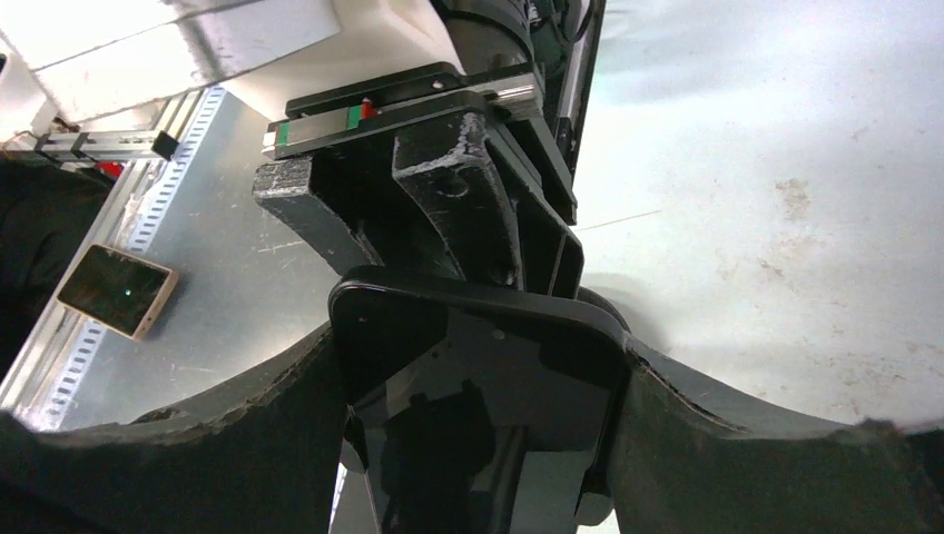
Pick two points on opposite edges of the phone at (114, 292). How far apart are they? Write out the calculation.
Physical size ≈ 7.7 cm
Edges: (99, 322), (133, 257)
Apparent size = √((133 - 99)² + (322 - 257)²) = 73 px
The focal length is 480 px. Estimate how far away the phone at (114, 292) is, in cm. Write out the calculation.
Depth = focal length × physical size / apparent size = 480 × 7.7 / 73 = 50.6 cm
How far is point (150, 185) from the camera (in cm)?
60.1
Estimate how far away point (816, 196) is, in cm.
34.3
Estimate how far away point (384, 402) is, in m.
0.130
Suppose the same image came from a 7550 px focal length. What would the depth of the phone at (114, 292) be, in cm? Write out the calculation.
Depth = focal length × physical size / apparent size = 7550 × 7.7 / 73 = 796.4 cm
